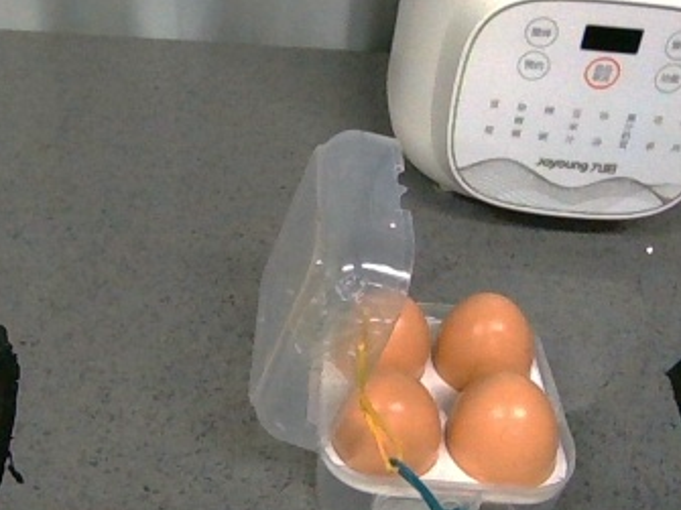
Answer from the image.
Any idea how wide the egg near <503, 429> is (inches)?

1.6 inches.

